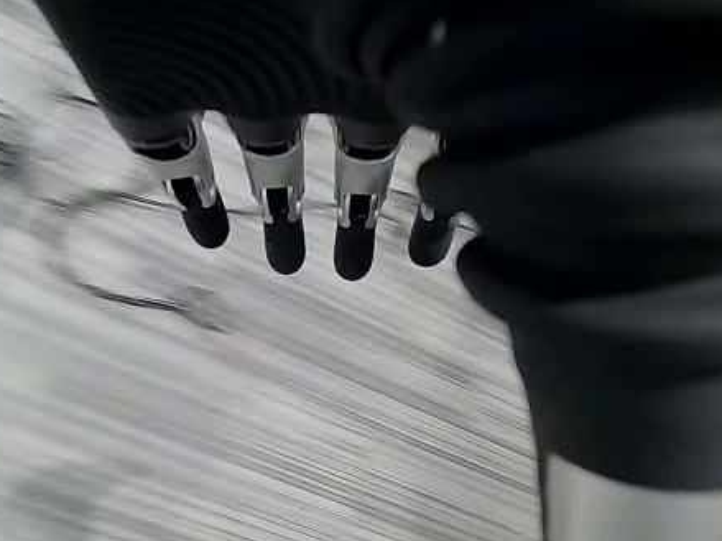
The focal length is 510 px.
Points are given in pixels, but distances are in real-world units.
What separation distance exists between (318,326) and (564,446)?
64.3 cm

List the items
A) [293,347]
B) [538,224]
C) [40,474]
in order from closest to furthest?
[538,224]
[40,474]
[293,347]

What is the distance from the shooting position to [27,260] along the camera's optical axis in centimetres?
57.6

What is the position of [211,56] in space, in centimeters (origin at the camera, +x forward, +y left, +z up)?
(7.6, 2.1, 3.0)

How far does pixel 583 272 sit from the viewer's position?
0.206 feet

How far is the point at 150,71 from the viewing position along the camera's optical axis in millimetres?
80

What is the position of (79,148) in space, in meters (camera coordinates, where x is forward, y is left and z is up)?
(0.668, 0.363, 0.154)

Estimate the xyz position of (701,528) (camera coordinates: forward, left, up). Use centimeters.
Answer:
(7.3, -4.9, -3.7)

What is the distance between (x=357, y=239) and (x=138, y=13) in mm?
110

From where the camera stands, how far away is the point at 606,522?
3.05 inches

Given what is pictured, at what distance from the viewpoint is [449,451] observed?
2.377 ft

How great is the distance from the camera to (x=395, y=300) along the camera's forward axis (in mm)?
791

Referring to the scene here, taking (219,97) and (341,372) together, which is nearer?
(219,97)

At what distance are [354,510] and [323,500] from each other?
4.5 centimetres

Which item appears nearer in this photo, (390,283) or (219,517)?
(219,517)

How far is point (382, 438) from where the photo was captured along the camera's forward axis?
0.681 metres

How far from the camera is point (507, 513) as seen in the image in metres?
0.728

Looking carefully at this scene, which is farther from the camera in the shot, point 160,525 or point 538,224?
point 160,525

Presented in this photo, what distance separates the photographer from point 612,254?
6.0cm

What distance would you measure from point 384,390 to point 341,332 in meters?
0.102

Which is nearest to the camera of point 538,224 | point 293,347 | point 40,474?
point 538,224

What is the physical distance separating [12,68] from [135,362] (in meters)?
0.419

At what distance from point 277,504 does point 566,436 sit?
0.578 metres
